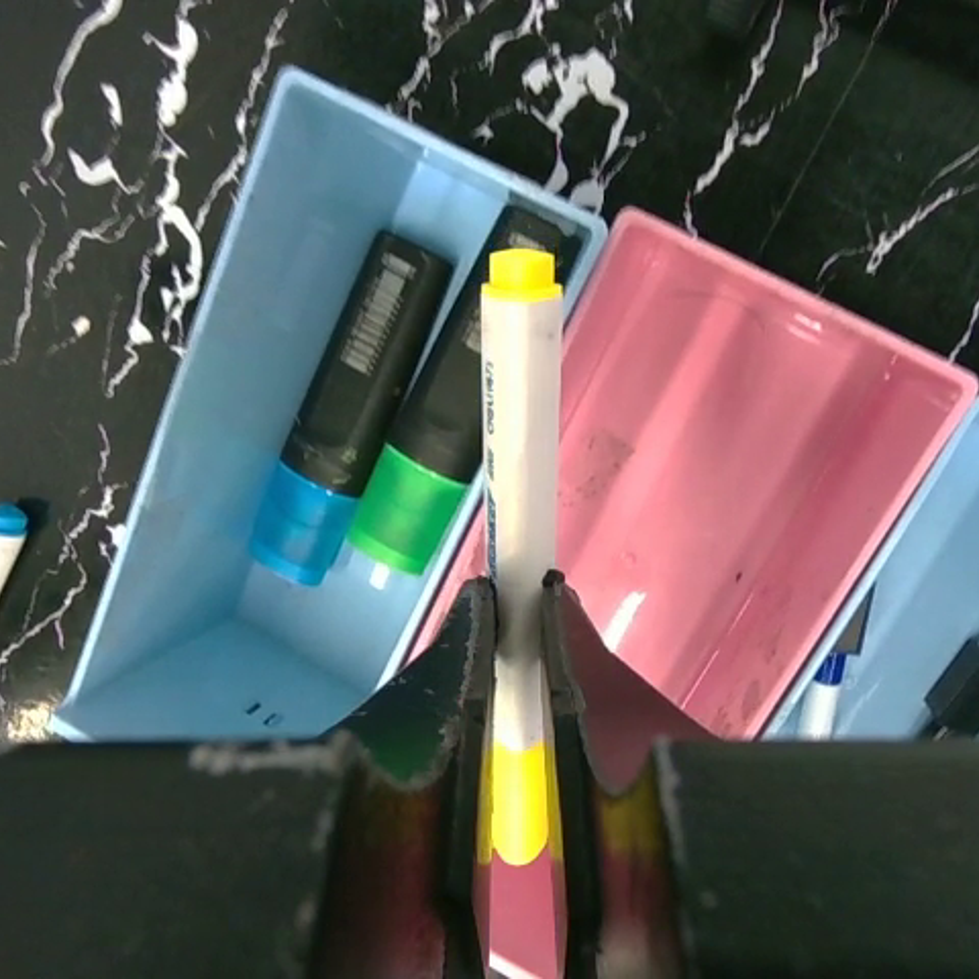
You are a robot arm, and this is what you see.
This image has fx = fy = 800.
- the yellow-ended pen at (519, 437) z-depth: 13 cm
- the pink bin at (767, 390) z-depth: 22 cm
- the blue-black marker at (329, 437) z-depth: 23 cm
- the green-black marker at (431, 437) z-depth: 22 cm
